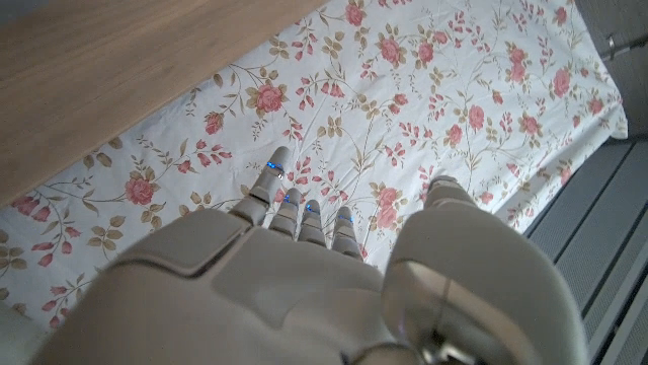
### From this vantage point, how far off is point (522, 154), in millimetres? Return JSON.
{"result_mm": 693}

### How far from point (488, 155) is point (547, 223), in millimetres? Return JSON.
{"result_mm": 794}

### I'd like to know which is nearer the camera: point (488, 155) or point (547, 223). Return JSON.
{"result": "point (488, 155)"}

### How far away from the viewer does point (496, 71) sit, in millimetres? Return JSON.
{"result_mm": 671}

